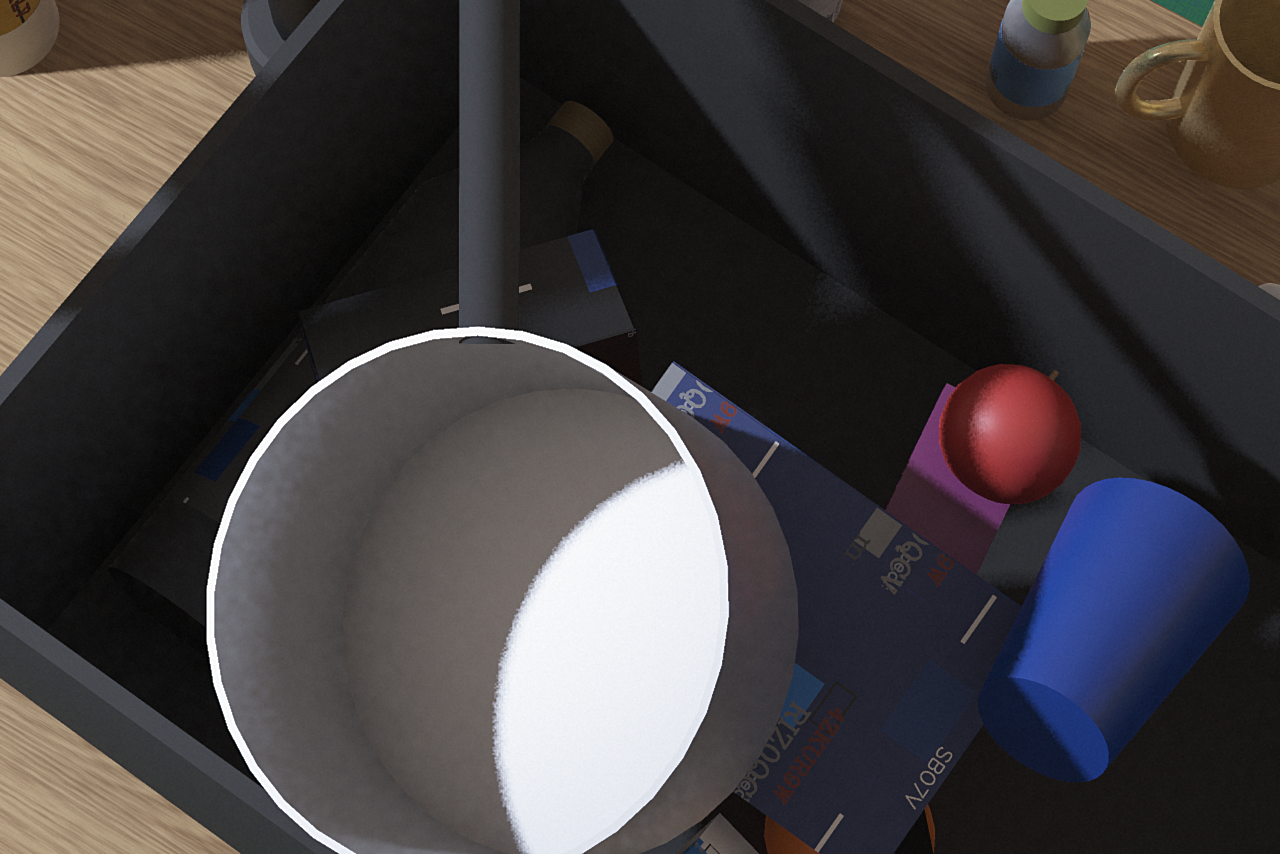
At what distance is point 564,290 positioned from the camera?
1.089 metres

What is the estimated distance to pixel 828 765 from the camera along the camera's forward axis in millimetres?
1032

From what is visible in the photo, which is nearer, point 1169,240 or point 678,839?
point 1169,240

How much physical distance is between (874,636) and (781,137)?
258mm

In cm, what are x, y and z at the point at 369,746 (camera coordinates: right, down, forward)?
(-10.9, 12.9, 104.1)

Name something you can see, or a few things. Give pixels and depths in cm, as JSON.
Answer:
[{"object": "mug", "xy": [1220, 94], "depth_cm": 122.6}]

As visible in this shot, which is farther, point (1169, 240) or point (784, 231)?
point (784, 231)

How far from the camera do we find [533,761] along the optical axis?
1023 mm

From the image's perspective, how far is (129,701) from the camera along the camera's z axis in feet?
3.182

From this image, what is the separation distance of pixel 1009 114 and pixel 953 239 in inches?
6.93

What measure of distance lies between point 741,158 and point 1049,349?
0.562 feet

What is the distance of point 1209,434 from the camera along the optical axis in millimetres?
1154

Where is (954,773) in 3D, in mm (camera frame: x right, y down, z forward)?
(145, 160, 1187)

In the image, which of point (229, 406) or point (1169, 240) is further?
point (229, 406)

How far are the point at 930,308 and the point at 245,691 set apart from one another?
420 millimetres

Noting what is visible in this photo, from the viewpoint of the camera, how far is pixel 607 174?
4.224 feet

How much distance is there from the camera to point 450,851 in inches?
38.82

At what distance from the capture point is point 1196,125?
1265mm
